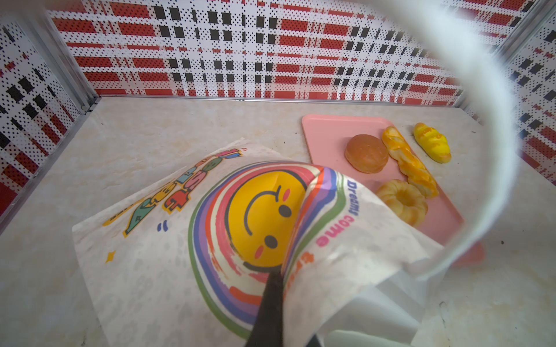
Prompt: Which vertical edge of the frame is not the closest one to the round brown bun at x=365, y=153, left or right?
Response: Left.

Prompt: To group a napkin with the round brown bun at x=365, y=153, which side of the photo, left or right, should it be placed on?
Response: Right.

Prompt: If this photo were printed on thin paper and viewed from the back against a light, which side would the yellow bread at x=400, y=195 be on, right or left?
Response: Left.

